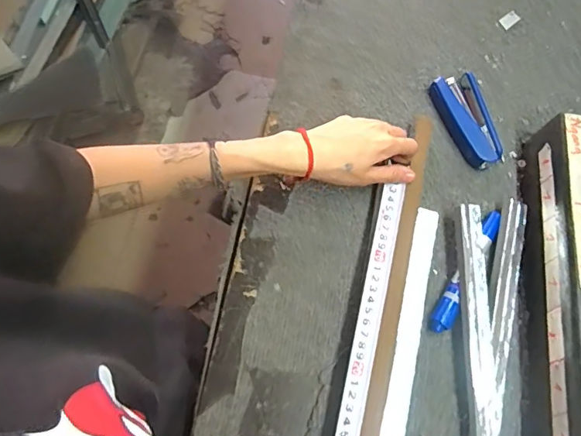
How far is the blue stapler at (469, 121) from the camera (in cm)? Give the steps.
Edges: (442, 76), (485, 169)
True span ≈ 11.3 cm
Apparent span = √((485 - 442)² + (169 - 76)²) = 102 px
Focal length ≈ 480 px
Distance from the camera = focal length · true span / apparent span = 480 · 11.3 / 102 = 53.2 cm
